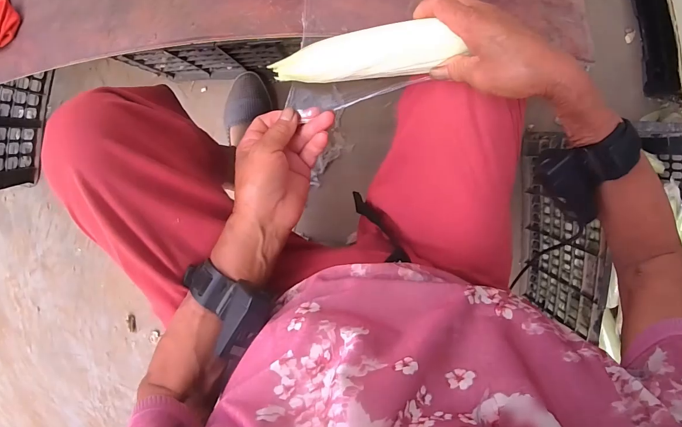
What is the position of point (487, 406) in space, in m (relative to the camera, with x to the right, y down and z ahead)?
(0.082, 0.112, 0.173)

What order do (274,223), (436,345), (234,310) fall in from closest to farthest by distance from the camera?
(436,345) → (234,310) → (274,223)

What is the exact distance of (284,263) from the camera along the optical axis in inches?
15.33

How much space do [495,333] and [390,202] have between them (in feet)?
0.710

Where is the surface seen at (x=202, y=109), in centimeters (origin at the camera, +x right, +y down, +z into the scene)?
(-26.3, -19.2, 62.3)

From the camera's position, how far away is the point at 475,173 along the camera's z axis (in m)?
0.338

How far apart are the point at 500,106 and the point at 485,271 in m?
0.174

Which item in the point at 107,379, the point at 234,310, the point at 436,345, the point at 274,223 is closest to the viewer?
the point at 436,345

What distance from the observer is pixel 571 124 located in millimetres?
239

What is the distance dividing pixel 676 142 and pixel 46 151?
40.30 inches

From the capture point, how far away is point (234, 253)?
0.991 ft

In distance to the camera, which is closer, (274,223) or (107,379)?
(274,223)

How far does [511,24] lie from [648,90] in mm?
882

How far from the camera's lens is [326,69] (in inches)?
12.14

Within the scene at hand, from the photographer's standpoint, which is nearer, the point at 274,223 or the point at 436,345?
the point at 436,345

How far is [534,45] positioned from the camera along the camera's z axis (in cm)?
20.9

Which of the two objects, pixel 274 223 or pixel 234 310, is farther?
pixel 274 223

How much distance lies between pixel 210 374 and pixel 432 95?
0.343 m

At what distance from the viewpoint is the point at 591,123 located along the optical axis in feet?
0.704

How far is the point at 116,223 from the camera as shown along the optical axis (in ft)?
0.830

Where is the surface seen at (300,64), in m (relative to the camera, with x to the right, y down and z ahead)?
(-0.039, -0.138, 0.313)

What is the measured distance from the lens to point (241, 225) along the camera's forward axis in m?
0.301

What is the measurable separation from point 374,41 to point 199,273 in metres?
0.259
